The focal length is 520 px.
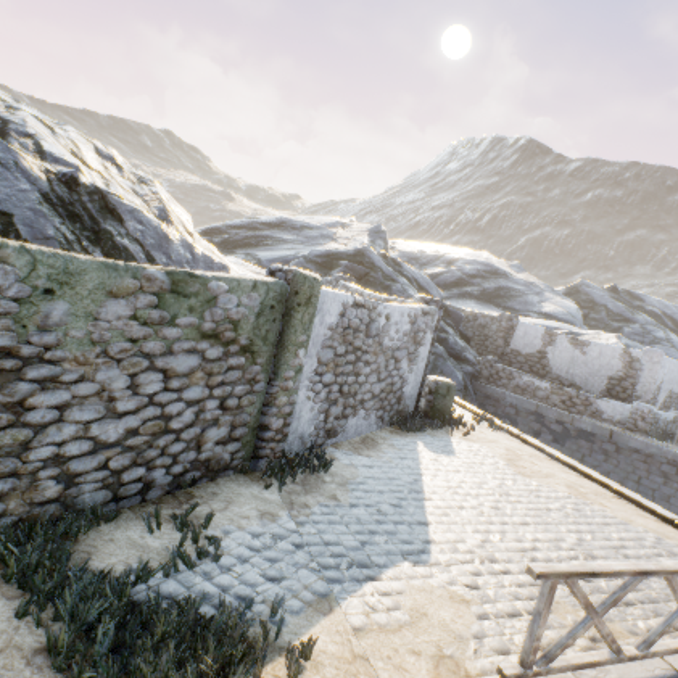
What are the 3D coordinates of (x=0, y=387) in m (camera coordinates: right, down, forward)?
(-3.07, 0.44, 4.81)

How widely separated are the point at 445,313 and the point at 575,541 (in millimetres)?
16976

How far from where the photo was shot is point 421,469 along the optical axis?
999 cm

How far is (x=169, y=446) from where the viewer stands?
6.72 m

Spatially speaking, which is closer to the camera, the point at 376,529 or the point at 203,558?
the point at 203,558

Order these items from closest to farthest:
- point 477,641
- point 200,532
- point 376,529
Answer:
point 477,641 → point 200,532 → point 376,529

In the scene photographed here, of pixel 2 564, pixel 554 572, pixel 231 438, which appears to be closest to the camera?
pixel 554 572

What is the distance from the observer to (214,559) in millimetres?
5661

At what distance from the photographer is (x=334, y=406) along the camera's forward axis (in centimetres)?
994

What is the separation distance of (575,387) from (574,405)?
1169mm

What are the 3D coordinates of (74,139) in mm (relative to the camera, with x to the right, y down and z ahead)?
(-7547, -5719, 15016)

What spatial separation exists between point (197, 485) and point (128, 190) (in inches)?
411

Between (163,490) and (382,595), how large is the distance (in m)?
3.11

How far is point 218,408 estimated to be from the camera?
7.28 meters

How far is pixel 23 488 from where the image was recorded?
523 cm

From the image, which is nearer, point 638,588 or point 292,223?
point 638,588

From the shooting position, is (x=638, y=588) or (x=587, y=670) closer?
(x=587, y=670)

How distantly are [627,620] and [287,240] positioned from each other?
25280 mm

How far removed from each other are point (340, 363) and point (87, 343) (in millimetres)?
5084

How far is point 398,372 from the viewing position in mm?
12079

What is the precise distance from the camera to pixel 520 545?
7697 mm

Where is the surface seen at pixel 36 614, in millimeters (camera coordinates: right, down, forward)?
(-2464, 2250, 4303)

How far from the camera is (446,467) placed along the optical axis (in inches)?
410
